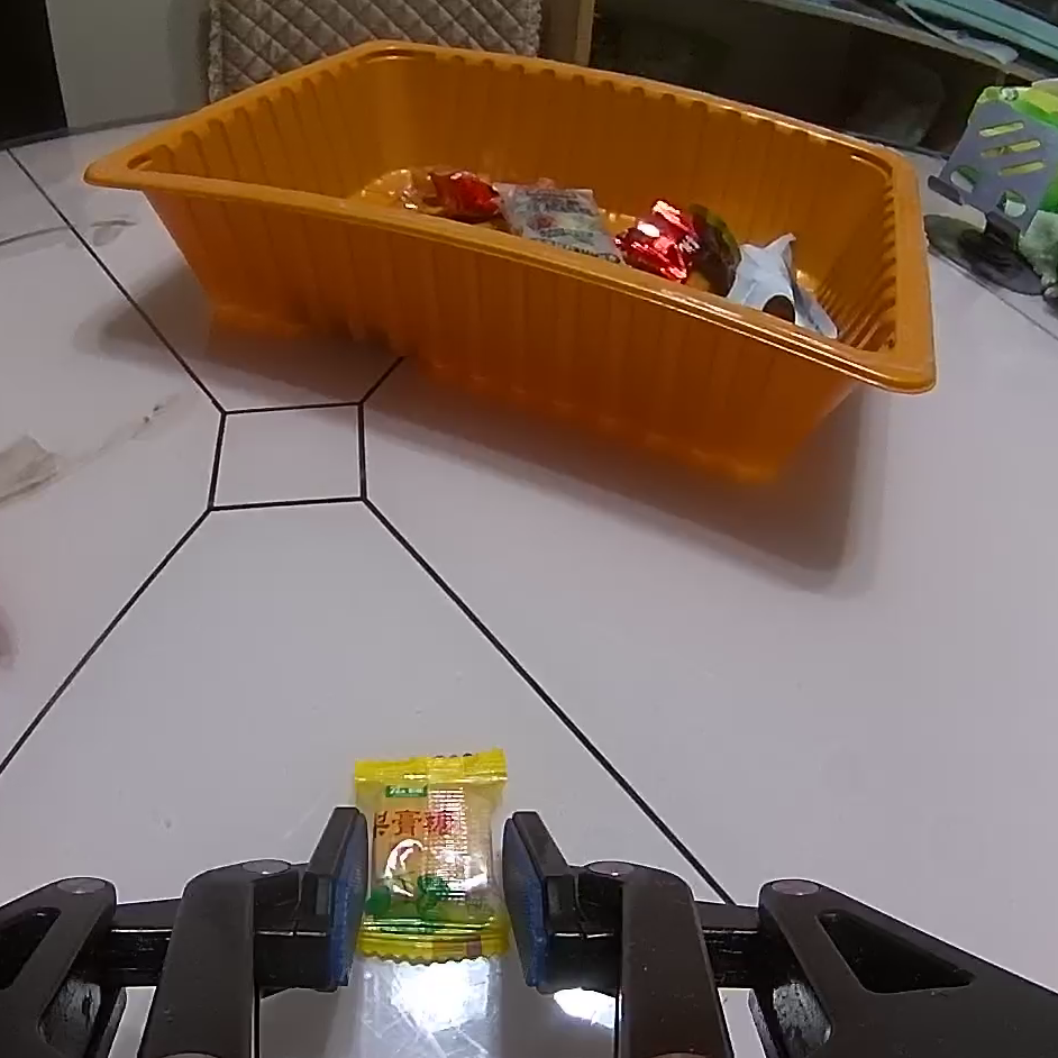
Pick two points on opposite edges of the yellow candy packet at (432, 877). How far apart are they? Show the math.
True size ≈ 3.8 cm
Edges: (430, 757), (434, 962)
Apparent size = √((434 − 430)² + (962 − 757)²) = 205 px
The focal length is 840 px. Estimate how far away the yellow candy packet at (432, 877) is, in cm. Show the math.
Depth = focal length × true size / apparent size = 840 × 3.8 / 205 = 15.6 cm
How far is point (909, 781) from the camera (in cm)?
18.5
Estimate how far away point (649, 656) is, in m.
0.21
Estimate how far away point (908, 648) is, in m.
0.21
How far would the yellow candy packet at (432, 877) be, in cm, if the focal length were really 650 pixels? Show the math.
Depth = focal length × true size / apparent size = 650 × 3.8 / 205 = 12.0 cm
